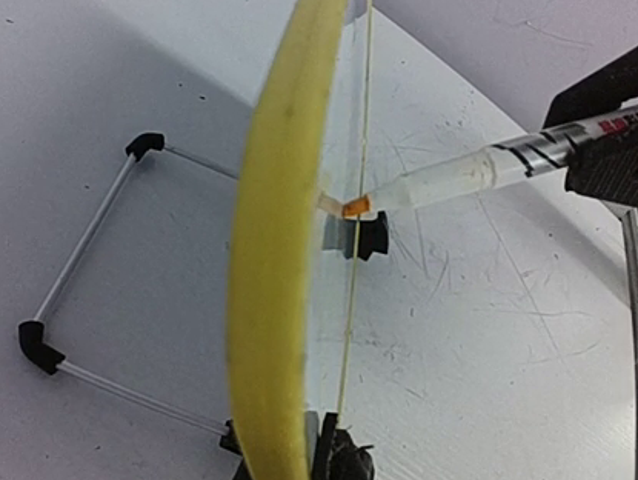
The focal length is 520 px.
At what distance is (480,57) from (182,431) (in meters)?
0.63

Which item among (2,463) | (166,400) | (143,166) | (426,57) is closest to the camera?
(2,463)

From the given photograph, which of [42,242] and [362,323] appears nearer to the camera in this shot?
[42,242]

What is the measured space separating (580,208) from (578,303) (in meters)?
0.19

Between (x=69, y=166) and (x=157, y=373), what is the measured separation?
130 mm

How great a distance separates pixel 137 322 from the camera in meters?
0.25

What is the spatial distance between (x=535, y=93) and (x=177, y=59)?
0.51m

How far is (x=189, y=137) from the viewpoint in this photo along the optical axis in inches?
13.39

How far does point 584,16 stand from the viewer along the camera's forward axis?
1.909 feet

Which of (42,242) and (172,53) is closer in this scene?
(42,242)

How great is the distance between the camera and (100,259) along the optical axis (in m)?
0.25

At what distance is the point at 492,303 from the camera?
1.299ft

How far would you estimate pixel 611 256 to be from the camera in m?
0.57

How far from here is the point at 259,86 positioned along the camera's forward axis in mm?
415

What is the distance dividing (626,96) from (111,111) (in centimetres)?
29.8

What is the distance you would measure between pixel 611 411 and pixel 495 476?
0.17m

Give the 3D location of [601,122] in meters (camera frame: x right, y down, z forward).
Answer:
(0.073, -0.028, 0.118)

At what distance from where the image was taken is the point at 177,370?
24.2cm

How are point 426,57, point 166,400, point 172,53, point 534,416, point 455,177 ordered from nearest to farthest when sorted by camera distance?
point 455,177
point 166,400
point 534,416
point 172,53
point 426,57

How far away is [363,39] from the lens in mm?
570

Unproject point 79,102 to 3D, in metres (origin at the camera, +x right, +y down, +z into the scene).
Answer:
(-0.156, -0.087, 0.307)

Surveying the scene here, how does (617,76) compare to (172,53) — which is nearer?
(617,76)

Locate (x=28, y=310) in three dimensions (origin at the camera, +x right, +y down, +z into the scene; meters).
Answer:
(-0.135, 0.036, 0.218)
